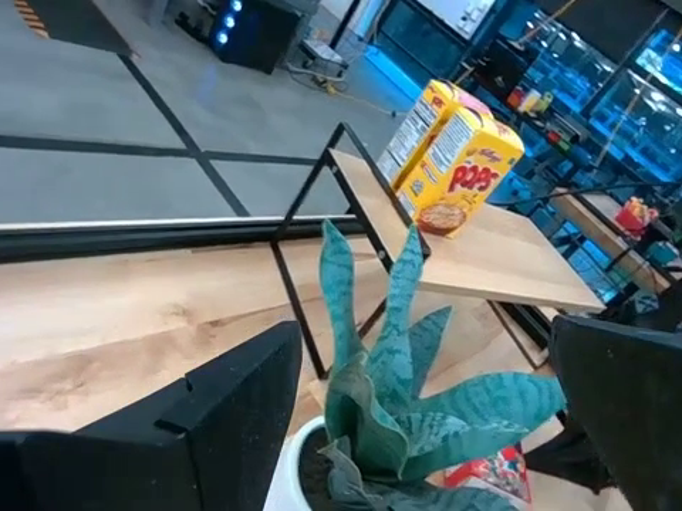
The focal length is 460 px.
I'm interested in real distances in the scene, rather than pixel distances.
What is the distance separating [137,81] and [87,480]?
2402 mm

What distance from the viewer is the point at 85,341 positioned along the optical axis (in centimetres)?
37.8

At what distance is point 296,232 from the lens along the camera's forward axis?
24.45 inches

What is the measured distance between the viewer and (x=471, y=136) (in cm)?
41.6

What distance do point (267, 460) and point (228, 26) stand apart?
115.23 inches

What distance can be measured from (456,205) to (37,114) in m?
1.66

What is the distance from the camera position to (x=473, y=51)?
3248 millimetres

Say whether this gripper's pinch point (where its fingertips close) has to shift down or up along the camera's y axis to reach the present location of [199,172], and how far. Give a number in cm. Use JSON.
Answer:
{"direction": "up", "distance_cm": 34.8}

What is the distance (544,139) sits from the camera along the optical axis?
315.5 centimetres

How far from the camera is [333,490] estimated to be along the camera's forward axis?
1.007ft

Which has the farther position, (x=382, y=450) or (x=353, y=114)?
(x=353, y=114)

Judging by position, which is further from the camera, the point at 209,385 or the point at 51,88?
the point at 51,88

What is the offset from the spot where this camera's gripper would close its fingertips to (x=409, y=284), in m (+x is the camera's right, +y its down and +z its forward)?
(0.023, -0.002, 0.172)

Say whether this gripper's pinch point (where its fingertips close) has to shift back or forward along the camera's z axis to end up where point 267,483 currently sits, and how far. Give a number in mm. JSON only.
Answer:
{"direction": "back", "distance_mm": 21}

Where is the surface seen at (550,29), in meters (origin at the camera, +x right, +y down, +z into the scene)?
(1.454, -1.574, 3.061)

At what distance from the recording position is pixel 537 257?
644mm

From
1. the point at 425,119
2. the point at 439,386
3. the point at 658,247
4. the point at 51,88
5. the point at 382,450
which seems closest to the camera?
the point at 382,450

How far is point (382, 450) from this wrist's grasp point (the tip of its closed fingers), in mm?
166

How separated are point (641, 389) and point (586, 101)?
3.57 meters

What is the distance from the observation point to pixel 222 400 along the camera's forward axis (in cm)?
7.1

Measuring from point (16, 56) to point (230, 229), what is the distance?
1753mm

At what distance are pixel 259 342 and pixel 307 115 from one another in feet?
9.60

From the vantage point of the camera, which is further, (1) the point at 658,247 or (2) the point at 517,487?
(1) the point at 658,247

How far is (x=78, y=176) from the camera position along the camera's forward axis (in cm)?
150.7

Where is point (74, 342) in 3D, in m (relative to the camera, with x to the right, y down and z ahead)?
(-0.204, 0.068, 0.372)

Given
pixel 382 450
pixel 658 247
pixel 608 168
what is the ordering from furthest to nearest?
pixel 608 168
pixel 658 247
pixel 382 450

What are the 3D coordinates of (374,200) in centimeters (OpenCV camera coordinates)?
(3.5, -5.5, 46.6)
